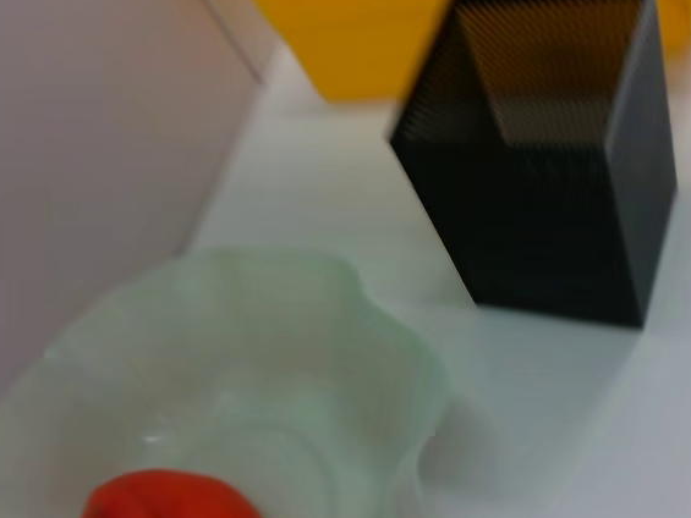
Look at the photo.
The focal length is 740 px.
Operator: Of the pen holder @ [553, 175] and the point at [413, 220], which lies nearer to the camera? Return JSON.
Robot: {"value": "pen holder @ [553, 175]"}
Operator: Which has the larger distance to the camera, the point at [659, 495] or the point at [429, 441]? Return JSON.
Robot: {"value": "point at [429, 441]"}
Operator: Does the point at [47, 304] appear deeper in the image than the point at [533, 408]? Return JSON.
Robot: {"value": true}
